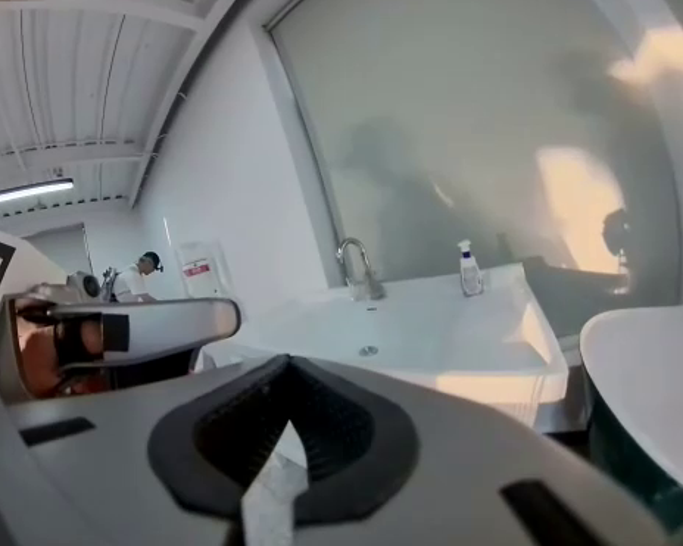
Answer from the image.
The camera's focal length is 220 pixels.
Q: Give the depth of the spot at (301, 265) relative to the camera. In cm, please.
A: About 108.9 centimeters.
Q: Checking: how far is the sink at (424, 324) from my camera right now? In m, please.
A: About 0.600 meters.
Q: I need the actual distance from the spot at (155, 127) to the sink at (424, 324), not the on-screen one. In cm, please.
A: About 265.9 centimeters.
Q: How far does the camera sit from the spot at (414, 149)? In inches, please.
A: About 31.3 inches.
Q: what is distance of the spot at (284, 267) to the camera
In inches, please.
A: About 45.4 inches.
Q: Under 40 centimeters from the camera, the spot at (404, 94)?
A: No.
